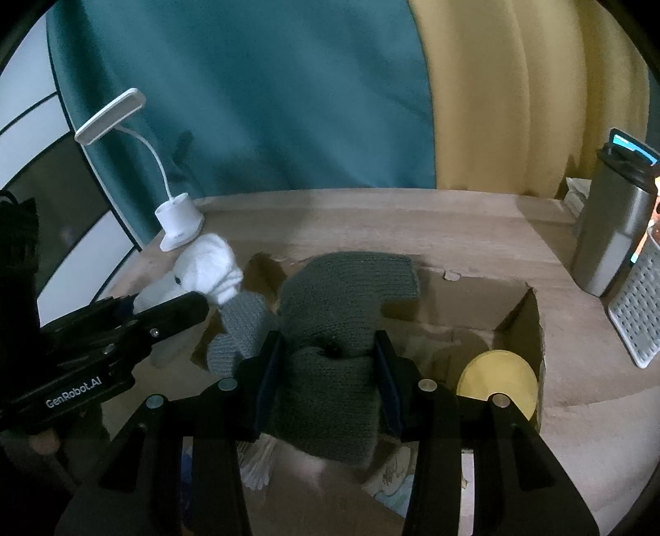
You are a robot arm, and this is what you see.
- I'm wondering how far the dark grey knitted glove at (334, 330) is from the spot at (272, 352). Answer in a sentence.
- Going straight from the spot at (272, 352) to the dark grey knitted glove at (334, 330) covers 2.8 centimeters.
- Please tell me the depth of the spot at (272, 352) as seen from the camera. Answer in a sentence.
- The depth at the spot at (272, 352) is 9.8 centimeters.
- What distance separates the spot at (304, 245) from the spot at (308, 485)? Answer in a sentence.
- The spot at (304, 245) and the spot at (308, 485) are 29.6 centimeters apart.
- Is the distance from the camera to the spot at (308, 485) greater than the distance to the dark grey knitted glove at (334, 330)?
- Yes
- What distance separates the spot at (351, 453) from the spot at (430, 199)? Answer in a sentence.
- The vector from the spot at (351, 453) to the spot at (430, 199) has a length of 38.0 centimeters.
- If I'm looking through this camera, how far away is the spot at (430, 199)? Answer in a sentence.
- The spot at (430, 199) appears at a camera distance of 37.4 centimeters.
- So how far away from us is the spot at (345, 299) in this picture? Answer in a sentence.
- The range from the camera to the spot at (345, 299) is 11.4 centimeters.
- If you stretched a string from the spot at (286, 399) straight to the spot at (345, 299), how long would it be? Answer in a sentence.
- The straight-line distance between the spot at (286, 399) and the spot at (345, 299) is 5.2 centimeters.
